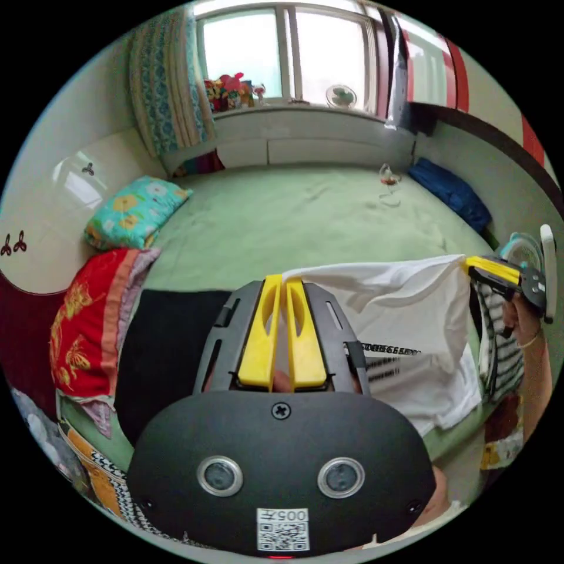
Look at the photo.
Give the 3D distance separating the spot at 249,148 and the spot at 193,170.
449 mm or so.

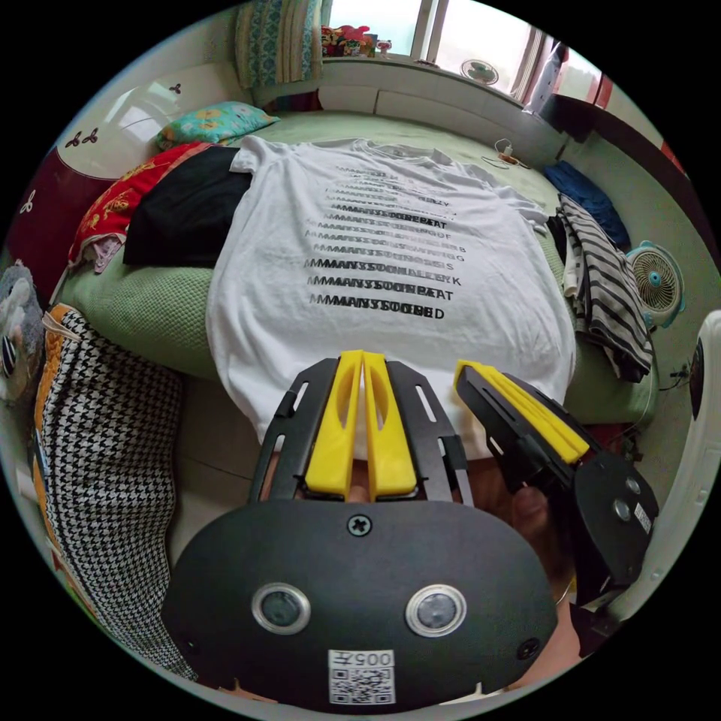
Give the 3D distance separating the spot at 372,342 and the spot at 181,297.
277 mm or so.

